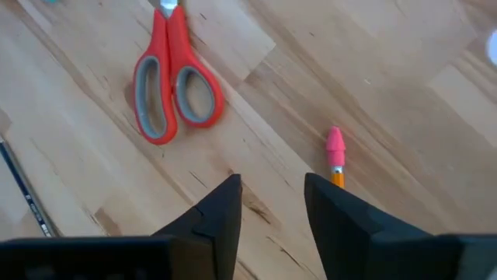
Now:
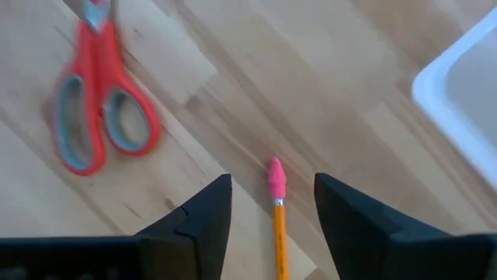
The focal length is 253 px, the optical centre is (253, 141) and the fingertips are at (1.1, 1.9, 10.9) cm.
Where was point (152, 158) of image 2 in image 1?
[217, 129]
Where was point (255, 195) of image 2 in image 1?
[313, 164]
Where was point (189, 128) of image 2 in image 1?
[250, 101]
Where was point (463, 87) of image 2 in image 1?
out of view
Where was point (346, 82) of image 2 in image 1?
[408, 49]
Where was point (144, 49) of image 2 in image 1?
[209, 30]
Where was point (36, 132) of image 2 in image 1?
[119, 109]
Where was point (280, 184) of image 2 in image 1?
[339, 152]
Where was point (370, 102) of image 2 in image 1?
[435, 66]
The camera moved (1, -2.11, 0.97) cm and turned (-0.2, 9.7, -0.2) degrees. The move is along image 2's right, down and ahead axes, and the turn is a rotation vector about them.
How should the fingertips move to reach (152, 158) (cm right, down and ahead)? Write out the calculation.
Match in image 1: (217, 129)
Lens distortion: small
Without the rotation = (217, 129) rotated by (0.2, -9.7, 0.2) degrees = (172, 127)
Parallax in y = 127 - 158 = -31 px
Pixels from centre = 127 - 141 = -14 px
Depth = (focal length * move down - pixels from centre * move ahead) / parallax = (253 * (-2.11) - (-14) * 0.97) / (-31) = (-533.83 - (-13.58)) / (-31) = -520.25 / (-31) = 16.8 cm
Right of the camera = (x - centre x) * depth / focal length = (152 - 253) * 16.8 / 253 = -6.7 cm
Down from the camera = (y - centre y) * depth / focal length = (158 - 141) * 16.8 / 253 = 1.1 cm
From the fingertips = (right, down, depth) - fingertips = (-6.7, 1.1, 16.8) - (1.1, 1.9, 10.9) = (-7.8, -0.8, 5.9) cm
Between the fingers? no
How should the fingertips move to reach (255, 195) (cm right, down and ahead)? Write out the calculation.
Match in image 1: (313, 164)
Lens distortion: small
Without the rotation = (313, 164) rotated by (0.2, -9.7, 0.2) degrees = (269, 163)
Parallax in y = 163 - 195 = -32 px
Pixels from centre = 163 - 141 = 22 px
Depth = (focal length * move down - pixels from centre * move ahead) / parallax = (253 * (-2.11) - 22 * 0.97) / (-32) = (-533.83 - 21.34) / (-32) = -555.17 / (-32) = 17.3 cm
Right of the camera = (x - centre x) * depth / focal length = (255 - 253) * 17.3 / 253 = 0.1 cm
Down from the camera = (y - centre y) * depth / focal length = (195 - 141) * 17.3 / 253 = 3.7 cm
From the fingertips = (right, down, depth) - fingertips = (0.1, 3.7, 17.3) - (1.1, 1.9, 10.9) = (-1.0, 1.8, 6.4) cm
Between the fingers? no
